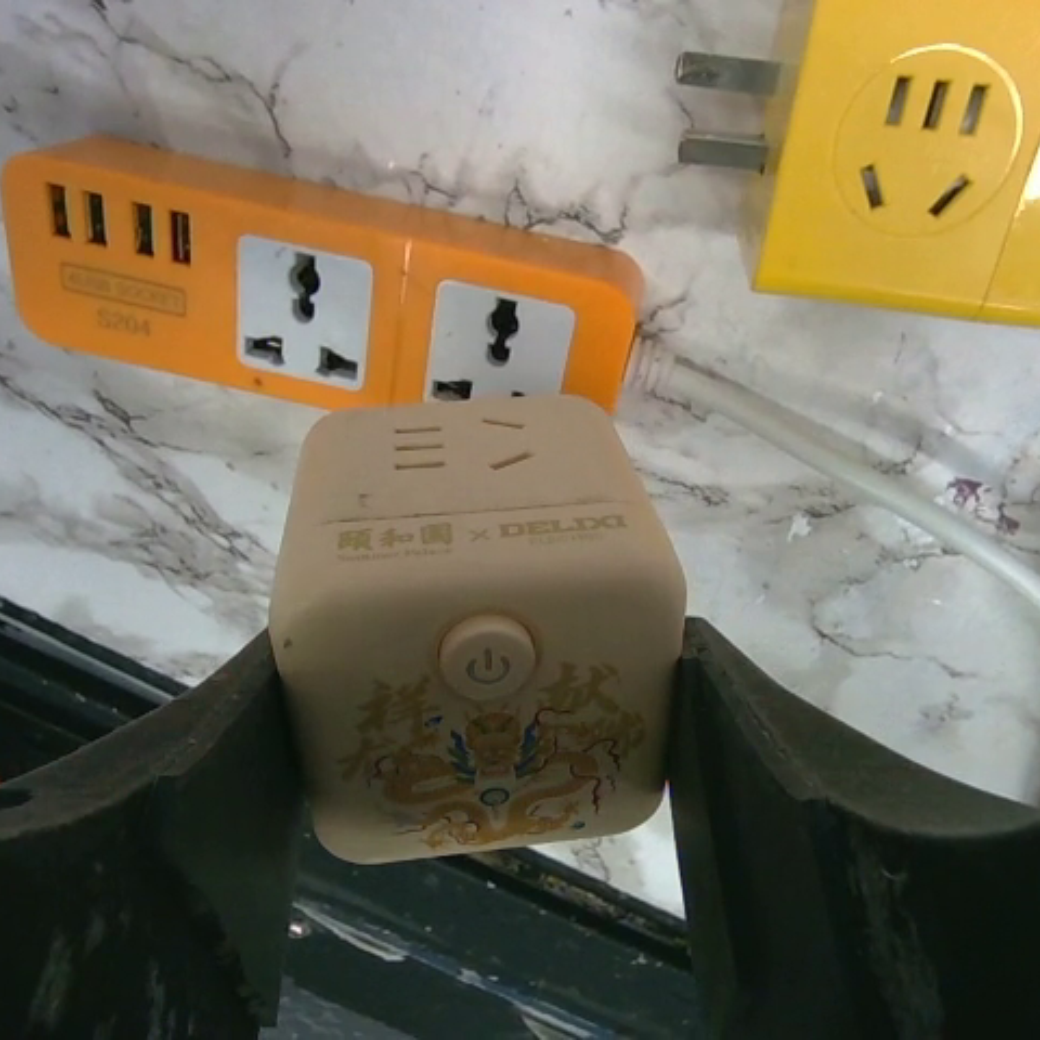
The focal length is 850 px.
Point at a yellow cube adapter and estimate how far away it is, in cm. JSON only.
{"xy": [947, 141], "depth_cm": 14.6}
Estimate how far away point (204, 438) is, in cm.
26.9
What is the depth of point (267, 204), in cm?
20.0
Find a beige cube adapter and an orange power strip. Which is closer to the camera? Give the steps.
Beige cube adapter: at (479, 596), depth ≈ 11.0 cm
Orange power strip: at (167, 261), depth ≈ 20.9 cm
Compare the depths: 11.0 < 20.9
Answer: beige cube adapter
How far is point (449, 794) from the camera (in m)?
0.124
